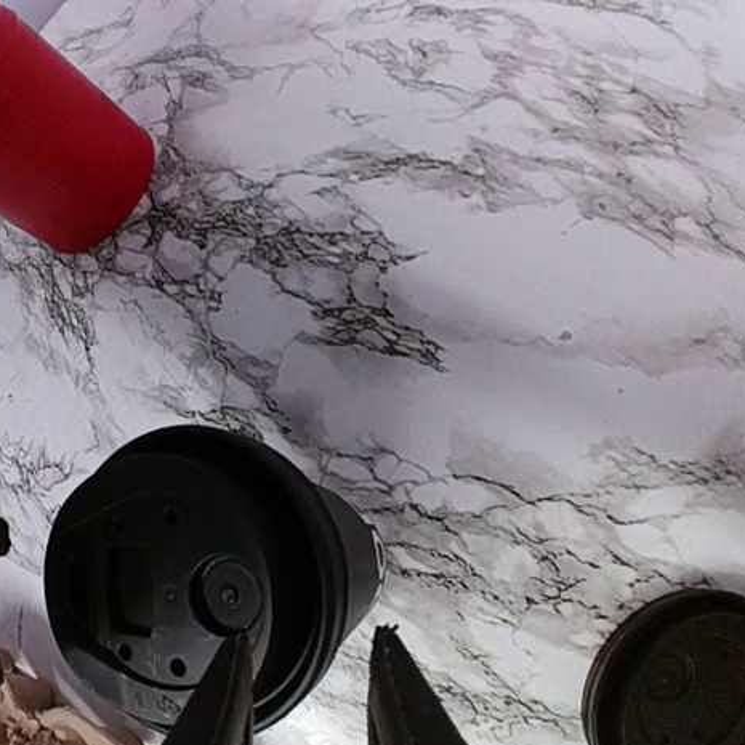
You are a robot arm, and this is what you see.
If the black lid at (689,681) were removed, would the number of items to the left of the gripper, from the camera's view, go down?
No.
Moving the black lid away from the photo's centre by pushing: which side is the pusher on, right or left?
Left.
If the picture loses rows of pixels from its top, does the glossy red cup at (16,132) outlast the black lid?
No.
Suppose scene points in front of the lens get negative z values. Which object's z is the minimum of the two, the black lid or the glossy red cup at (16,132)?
The glossy red cup.
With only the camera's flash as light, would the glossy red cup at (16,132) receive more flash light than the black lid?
No.
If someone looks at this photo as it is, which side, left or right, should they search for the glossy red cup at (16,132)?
Left.
